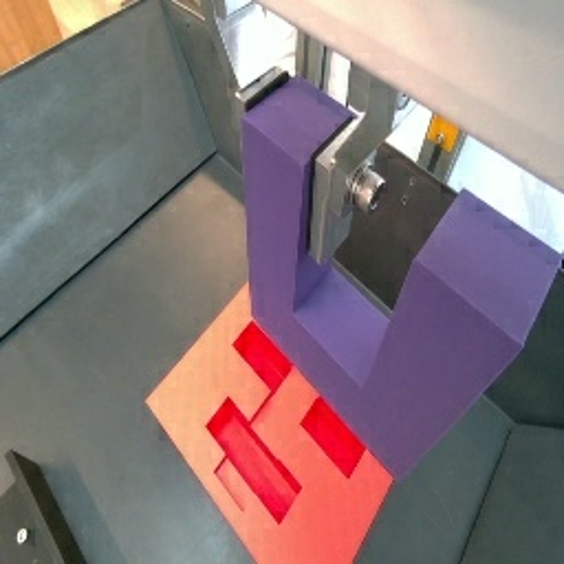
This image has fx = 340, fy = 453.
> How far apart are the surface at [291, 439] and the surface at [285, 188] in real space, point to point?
0.272 meters.
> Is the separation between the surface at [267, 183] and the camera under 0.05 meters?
No.
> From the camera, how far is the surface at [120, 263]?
0.511 meters.
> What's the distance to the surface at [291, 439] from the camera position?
0.352 meters.
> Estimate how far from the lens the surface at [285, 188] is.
0.123 meters.
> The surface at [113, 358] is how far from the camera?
0.447 meters.
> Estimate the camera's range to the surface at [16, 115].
0.463 meters.
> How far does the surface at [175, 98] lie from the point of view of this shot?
0.574 meters.
